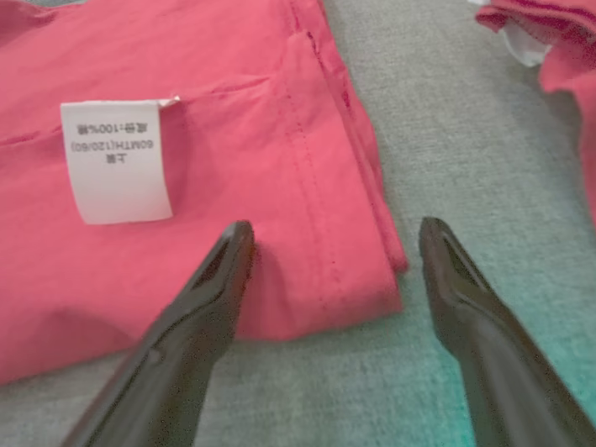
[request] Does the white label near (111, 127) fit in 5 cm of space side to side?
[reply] Yes
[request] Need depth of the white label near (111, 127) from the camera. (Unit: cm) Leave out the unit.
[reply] 11.0
